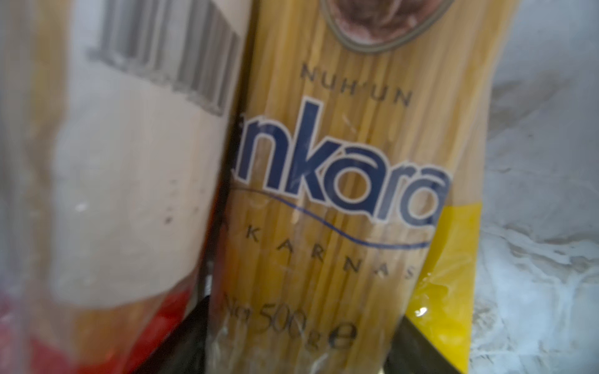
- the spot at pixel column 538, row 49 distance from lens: 10.8 cm
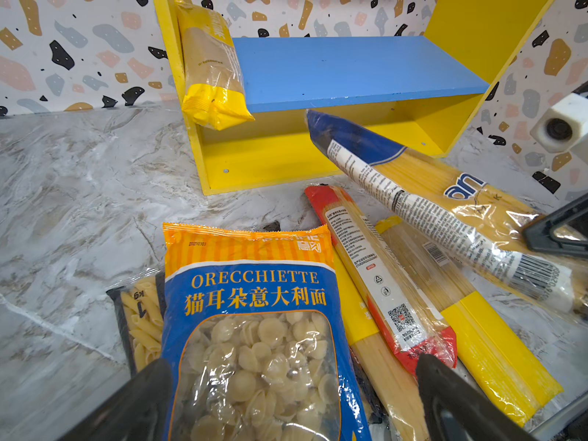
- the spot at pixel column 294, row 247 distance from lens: 26.1 cm
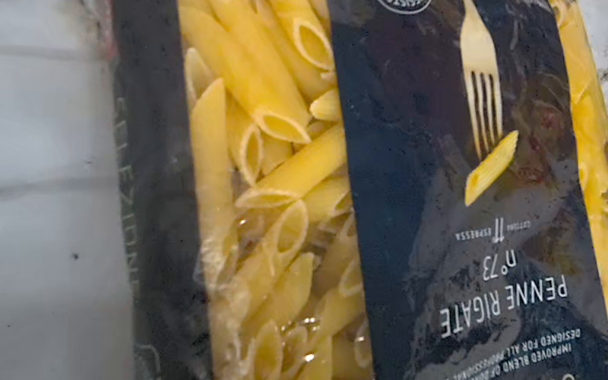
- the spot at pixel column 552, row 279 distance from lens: 16.9 cm
